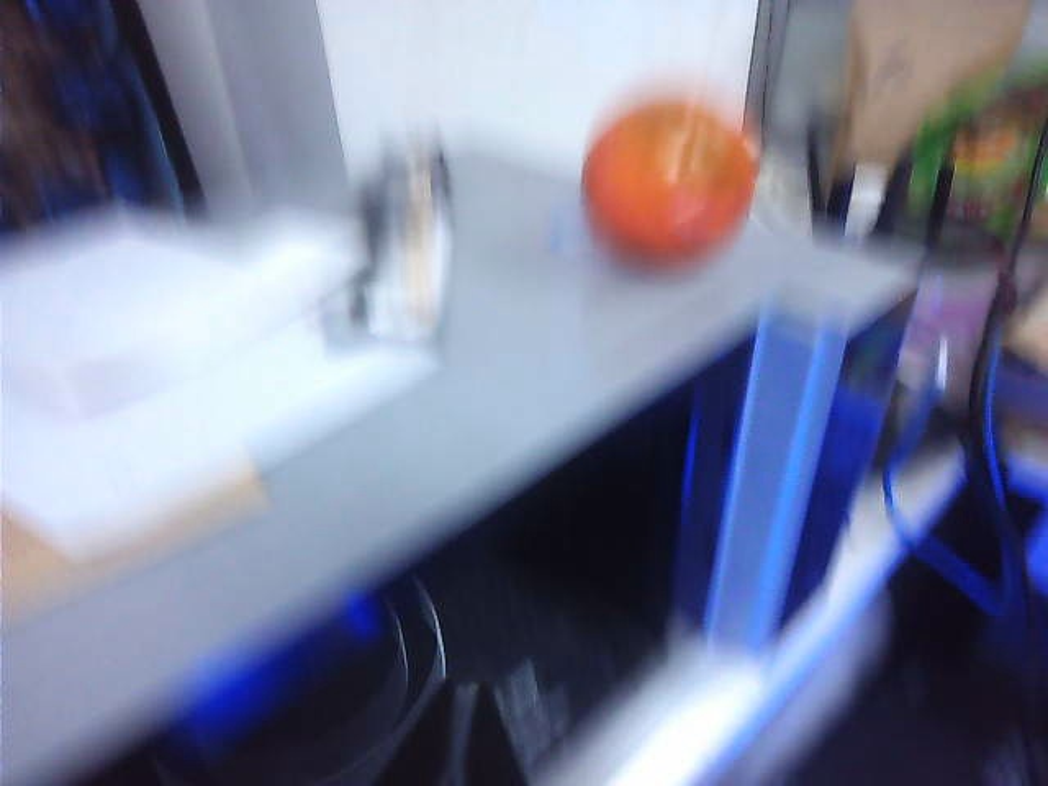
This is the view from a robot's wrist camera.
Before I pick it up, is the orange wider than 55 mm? Yep.
